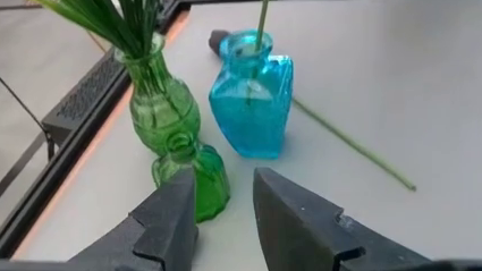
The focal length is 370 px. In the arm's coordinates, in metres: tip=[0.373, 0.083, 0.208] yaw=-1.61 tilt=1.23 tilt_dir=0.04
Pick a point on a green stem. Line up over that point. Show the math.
Green stem: at (304, 108)
Where the gripper would land: below the image
Error right in the image ≈ 0.082 m
Error up in the image ≈ 0.270 m
Image right, in the arm's axes = (cos(yaw), sin(yaw)) = (cos(-1.61), sin(-1.61)) = (-0.039, -0.999)
Image up, in the arm's axes = (-sin(yaw), cos(yaw)) = (0.999, -0.039)
Move = error right × image right + error up × image up = 0.082 × (-0.039, -0.999) + 0.270 × (0.999, -0.039) = (0.267, -0.092) m
Goal = tip + move = (0.373, 0.083) + (0.267, -0.092) = (0.640, -0.009) m
Length of the move = √(0.267² + (-0.092)²) = 0.282 m
Lined up to begin with (within 0.02 m)? 0.282 ≥ 0.02, so no
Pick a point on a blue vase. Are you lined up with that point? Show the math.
Blue vase: at (251, 93)
Where the gripper would land: below the image
Error right in the image ≈ 0.021 m
Error up in the image ≈ 0.199 m
Image right, in the arm's axes = (cos(yaw), sin(yaw)) = (cos(-1.61), sin(-1.61)) = (-0.039, -0.999)
Image up, in the arm's axes = (-sin(yaw), cos(yaw)) = (0.999, -0.039)
Move = error right × image right + error up × image up = 0.021 × (-0.039, -0.999) + 0.199 × (0.999, -0.039) = (0.198, -0.029) m
Goal = tip + move = (0.373, 0.083) + (0.198, -0.029) = (0.571, 0.054) m
Length of the move = √(0.198² + (-0.029)²) = 0.200 m
Lined up (within 0.02 m)? 0.200 ≥ 0.02, so no
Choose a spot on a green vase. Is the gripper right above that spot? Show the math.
Green vase: at (162, 104)
Where the gripper would land: below the image
Error right in the image ≈ -0.066 m
Error up in the image ≈ 0.227 m
Image right, in the arm's axes = (cos(yaw), sin(yaw)) = (cos(-1.61), sin(-1.61)) = (-0.039, -0.999)
Image up, in the arm's axes = (-sin(yaw), cos(yaw)) = (0.999, -0.039)
Move = error right × image right + error up × image up = -0.066 × (-0.039, -0.999) + 0.227 × (0.999, -0.039) = (0.229, 0.057) m
Goal = tip + move = (0.373, 0.083) + (0.229, 0.057) = (0.602, 0.140) m
Length of the move = √(0.229² + 0.057²) = 0.236 m
Lined up (within 0.02 m)? 0.236 ≥ 0.02, so no
